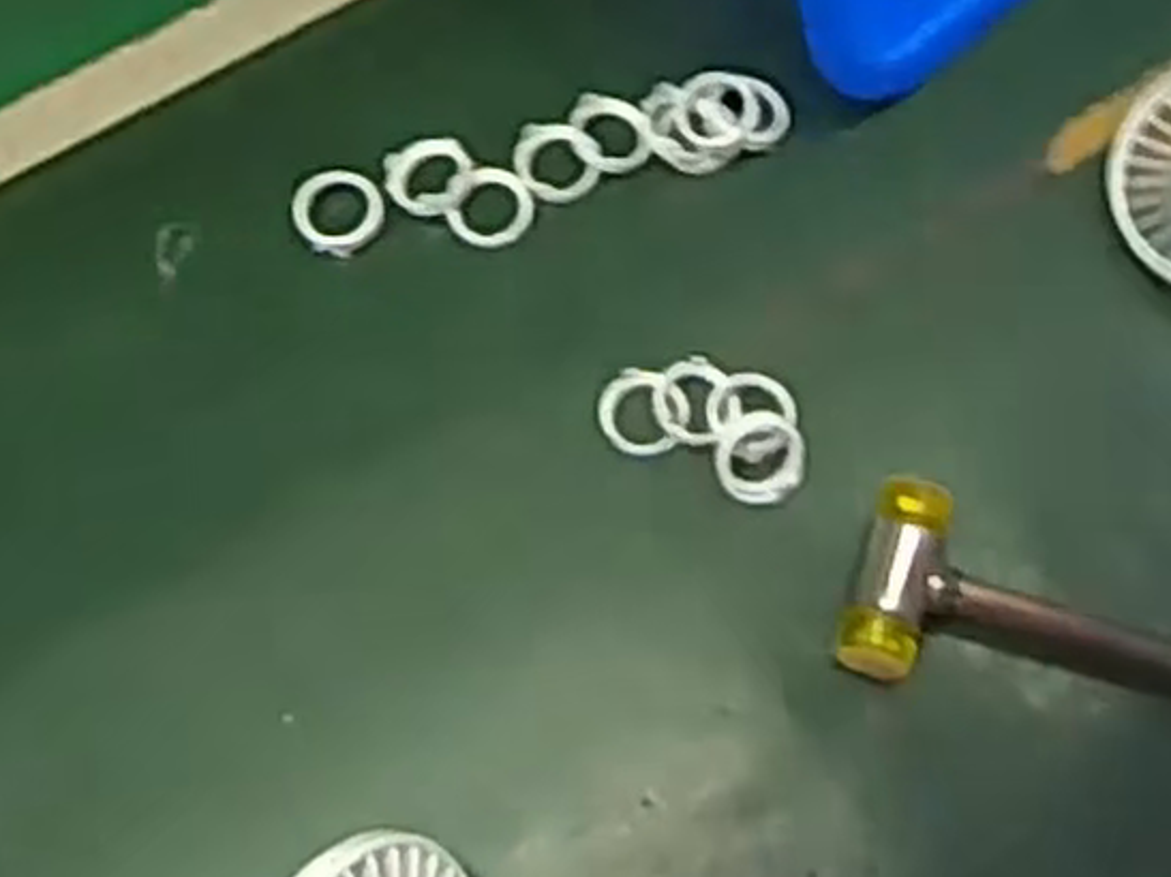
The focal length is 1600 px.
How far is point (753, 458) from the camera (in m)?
0.511
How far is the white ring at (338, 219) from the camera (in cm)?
54.4
